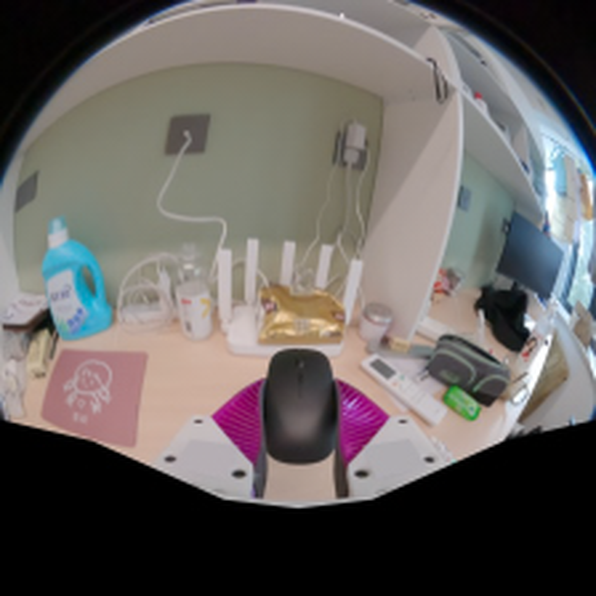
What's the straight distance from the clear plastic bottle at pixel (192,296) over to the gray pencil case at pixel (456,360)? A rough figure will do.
Approx. 502mm

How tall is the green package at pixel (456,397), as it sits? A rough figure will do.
Approx. 24mm

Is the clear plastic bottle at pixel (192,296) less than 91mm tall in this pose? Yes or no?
No

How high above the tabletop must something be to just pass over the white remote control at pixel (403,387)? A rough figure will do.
Approx. 21mm

